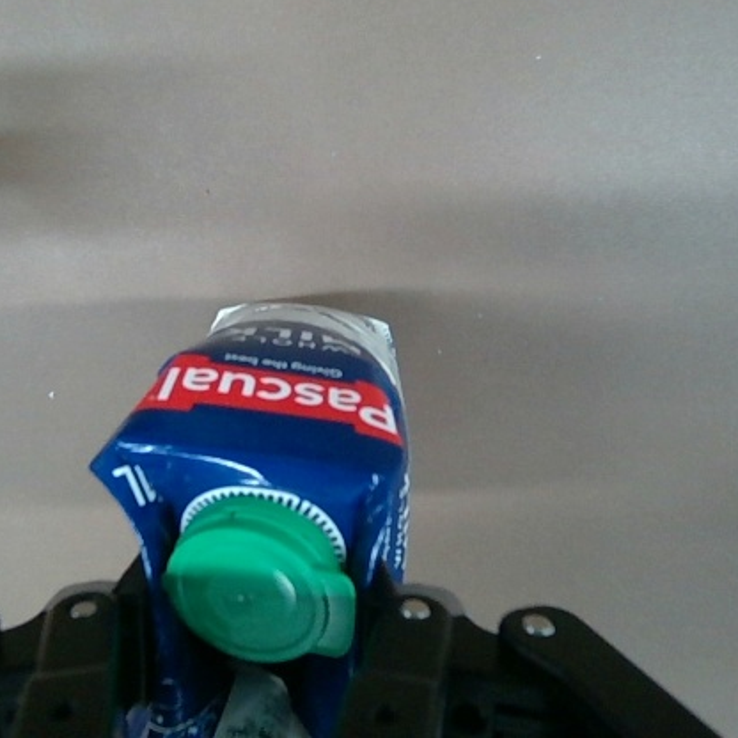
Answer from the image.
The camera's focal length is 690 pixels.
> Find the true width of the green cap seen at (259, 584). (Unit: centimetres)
3.3 centimetres.
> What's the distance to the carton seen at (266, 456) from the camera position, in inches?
4.8 inches.
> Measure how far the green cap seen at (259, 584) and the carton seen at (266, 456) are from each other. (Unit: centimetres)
2.2 centimetres.
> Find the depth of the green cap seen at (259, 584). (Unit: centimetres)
11.8 centimetres.
